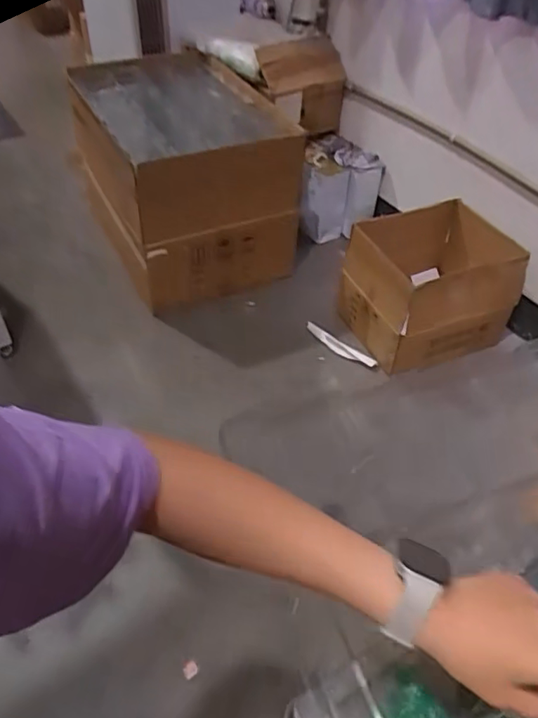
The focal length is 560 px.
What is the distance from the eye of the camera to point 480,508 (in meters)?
0.560

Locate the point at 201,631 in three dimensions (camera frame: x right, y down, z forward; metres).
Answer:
(-0.124, 0.499, 1.027)

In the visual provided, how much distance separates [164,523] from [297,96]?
1.399 m

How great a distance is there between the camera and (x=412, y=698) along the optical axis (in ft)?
1.511

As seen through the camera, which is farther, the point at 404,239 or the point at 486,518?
the point at 404,239

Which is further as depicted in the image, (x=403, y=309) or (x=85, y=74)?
(x=85, y=74)

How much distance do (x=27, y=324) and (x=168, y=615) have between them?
86.6cm

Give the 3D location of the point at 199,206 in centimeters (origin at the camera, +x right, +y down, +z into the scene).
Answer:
(-17.1, -37.4, 137.3)

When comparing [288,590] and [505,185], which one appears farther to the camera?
[505,185]

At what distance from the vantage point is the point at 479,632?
38.2 cm

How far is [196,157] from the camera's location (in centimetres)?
128.0

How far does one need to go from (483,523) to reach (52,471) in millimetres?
433

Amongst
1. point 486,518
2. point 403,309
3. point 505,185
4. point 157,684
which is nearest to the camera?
point 486,518

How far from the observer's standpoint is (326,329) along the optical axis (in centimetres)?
160.2

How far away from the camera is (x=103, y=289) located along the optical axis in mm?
1691

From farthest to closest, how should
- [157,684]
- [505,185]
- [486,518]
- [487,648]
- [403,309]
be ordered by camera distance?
[505,185] > [403,309] > [157,684] > [486,518] > [487,648]

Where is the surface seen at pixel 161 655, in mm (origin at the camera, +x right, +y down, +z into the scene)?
(-193, 530, 1004)

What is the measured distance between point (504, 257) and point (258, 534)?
4.021 ft

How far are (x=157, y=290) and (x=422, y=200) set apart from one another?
0.879 m

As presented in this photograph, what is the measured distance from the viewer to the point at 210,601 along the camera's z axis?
105.6 centimetres

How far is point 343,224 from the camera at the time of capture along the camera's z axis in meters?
1.833

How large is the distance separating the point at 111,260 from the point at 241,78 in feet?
2.142

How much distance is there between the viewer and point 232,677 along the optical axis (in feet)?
3.207
